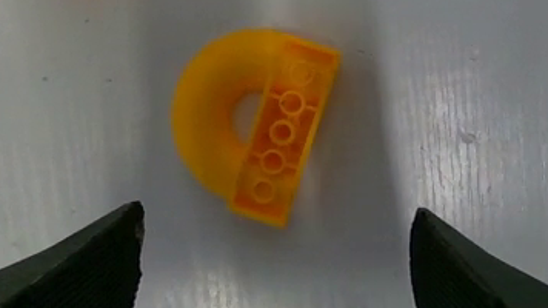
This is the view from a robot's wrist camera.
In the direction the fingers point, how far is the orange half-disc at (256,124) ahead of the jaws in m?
0.022 m
